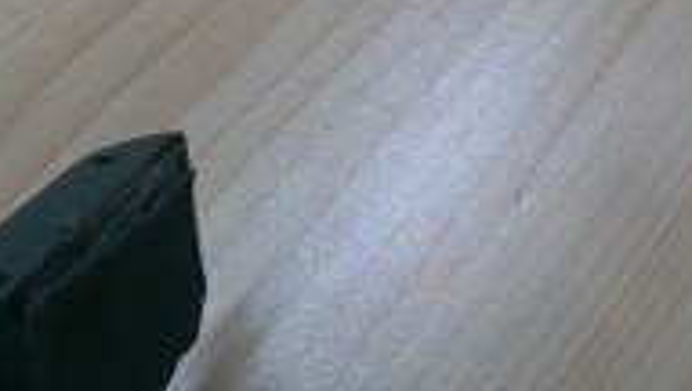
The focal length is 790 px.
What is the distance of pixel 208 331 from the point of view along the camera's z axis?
0.122 metres

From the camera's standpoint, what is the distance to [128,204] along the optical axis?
8.6 centimetres

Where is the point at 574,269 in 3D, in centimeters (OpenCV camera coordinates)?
(3.7, 1.2, 12.4)

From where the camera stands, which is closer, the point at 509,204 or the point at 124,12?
the point at 509,204

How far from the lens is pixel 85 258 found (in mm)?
78

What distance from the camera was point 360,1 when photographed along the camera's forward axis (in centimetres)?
14.9

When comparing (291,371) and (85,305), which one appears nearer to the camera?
(85,305)

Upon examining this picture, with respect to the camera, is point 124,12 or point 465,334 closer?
point 465,334

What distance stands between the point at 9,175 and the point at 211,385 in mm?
49

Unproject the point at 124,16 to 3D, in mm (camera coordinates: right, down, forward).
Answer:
(-39, -32, 149)

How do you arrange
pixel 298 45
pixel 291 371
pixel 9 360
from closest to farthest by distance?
pixel 9 360 → pixel 291 371 → pixel 298 45

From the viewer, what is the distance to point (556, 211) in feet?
0.421

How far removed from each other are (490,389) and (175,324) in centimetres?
4.8

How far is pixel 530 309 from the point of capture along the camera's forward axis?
0.121 metres

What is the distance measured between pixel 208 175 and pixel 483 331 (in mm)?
52

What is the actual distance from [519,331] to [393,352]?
0.020 metres

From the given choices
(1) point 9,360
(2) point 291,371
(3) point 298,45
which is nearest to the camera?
(1) point 9,360

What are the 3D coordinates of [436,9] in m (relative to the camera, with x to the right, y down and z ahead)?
(0.017, -0.035, 0.148)

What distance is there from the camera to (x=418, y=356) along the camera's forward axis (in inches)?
4.68

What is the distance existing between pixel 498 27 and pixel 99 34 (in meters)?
0.072

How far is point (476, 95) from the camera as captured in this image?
13.9cm

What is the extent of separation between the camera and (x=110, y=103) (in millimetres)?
141

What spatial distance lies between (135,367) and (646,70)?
10.3cm
